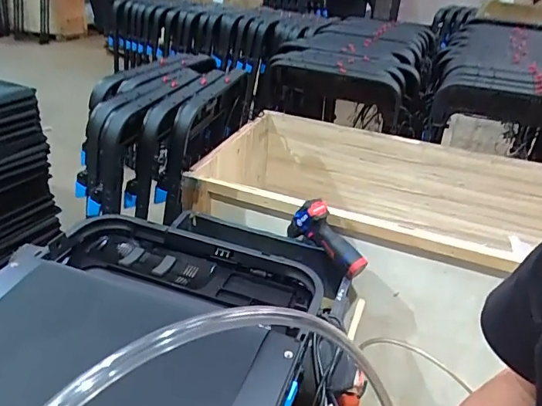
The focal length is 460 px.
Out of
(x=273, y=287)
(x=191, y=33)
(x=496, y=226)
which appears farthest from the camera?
(x=191, y=33)

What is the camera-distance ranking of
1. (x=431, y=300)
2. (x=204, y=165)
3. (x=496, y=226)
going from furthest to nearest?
(x=496, y=226)
(x=204, y=165)
(x=431, y=300)

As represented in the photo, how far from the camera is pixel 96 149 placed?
105.3cm

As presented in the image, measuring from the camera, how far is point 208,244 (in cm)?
85.6

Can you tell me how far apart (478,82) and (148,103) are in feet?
3.897

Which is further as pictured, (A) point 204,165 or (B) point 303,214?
(A) point 204,165

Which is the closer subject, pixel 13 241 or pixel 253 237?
pixel 253 237

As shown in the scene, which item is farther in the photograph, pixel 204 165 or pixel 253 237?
pixel 204 165

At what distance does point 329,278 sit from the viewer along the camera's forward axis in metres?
1.152

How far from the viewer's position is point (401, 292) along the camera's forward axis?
1.156m

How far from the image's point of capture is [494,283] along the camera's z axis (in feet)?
3.670

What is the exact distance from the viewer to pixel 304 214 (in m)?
1.064

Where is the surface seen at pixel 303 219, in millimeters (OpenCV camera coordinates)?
(77, 39, 1074)

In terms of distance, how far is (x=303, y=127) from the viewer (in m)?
1.822

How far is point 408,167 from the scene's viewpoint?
5.705ft

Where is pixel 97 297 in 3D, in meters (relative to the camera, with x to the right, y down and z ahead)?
(-0.263, 0.143, 0.690)

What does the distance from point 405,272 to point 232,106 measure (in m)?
0.723

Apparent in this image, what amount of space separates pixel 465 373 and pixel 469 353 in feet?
0.174

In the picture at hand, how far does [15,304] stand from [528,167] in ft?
5.226

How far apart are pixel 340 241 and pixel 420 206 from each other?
0.807 metres

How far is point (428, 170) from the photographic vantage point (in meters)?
1.705

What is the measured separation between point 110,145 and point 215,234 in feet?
1.152

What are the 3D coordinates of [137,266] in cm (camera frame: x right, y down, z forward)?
(-24.6, 11.8, 84.1)
